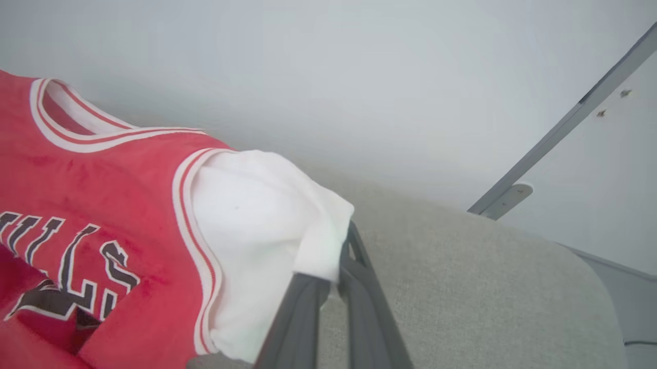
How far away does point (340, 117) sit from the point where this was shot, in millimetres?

452 mm

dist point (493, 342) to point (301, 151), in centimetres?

43.7 cm

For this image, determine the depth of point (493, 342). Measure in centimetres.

26.5 cm

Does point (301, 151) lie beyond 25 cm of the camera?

yes

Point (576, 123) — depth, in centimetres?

36.3 cm

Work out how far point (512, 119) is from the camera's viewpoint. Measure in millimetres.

379 mm

